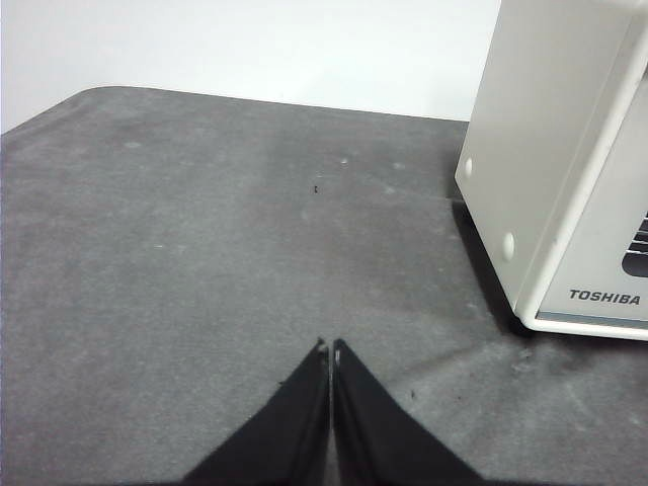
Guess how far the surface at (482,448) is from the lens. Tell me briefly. Approximately 235 millimetres.
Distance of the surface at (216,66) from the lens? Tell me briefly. Maybe 667 millimetres.
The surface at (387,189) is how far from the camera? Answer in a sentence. The camera is 477 millimetres from the surface at (387,189).
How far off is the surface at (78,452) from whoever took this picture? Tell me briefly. Maybe 214 millimetres.
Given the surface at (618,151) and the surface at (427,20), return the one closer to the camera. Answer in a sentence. The surface at (618,151) is closer to the camera.
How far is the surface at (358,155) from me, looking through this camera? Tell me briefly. About 551 millimetres from the camera.
